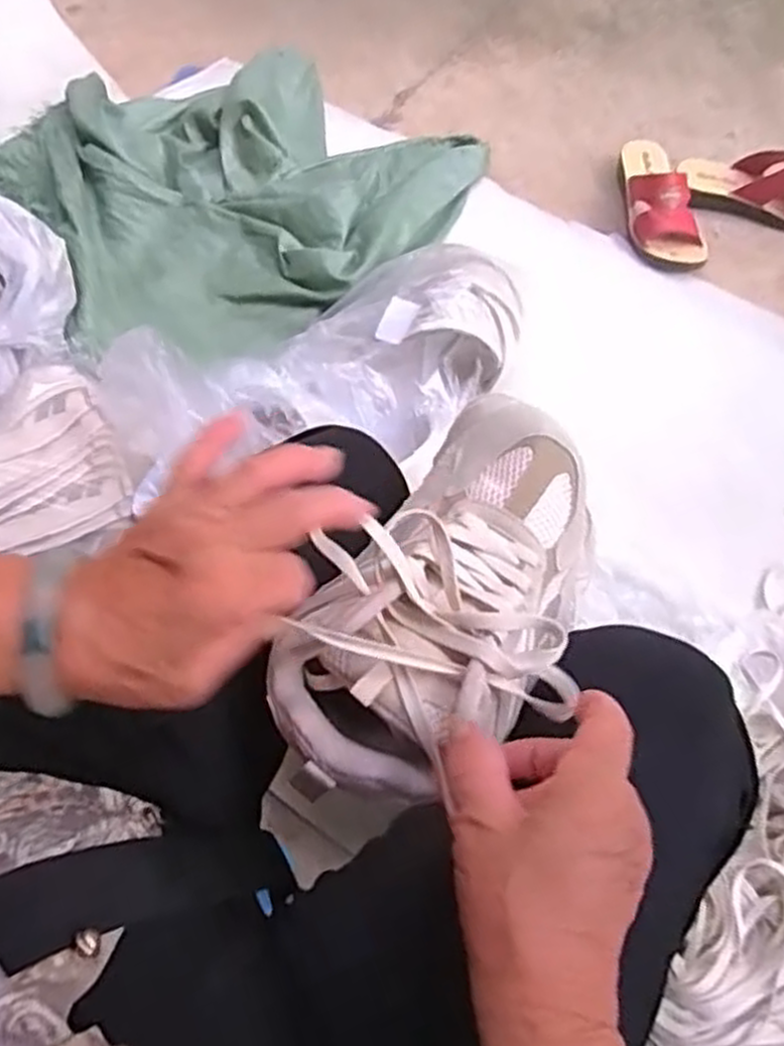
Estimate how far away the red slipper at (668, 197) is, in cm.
107.3
